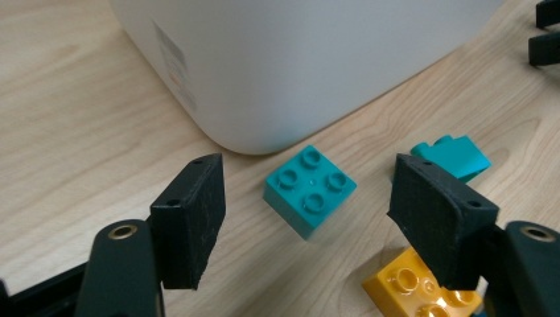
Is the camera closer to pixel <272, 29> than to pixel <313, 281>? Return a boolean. true
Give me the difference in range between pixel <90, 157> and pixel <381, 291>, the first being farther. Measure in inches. 1.2 in
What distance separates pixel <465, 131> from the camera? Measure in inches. 7.5 in
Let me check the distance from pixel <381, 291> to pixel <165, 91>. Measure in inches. 6.3 in
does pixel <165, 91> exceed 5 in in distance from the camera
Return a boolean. true
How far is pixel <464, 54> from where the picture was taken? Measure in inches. 9.4 in
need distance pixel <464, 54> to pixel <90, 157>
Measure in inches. 11.1 in
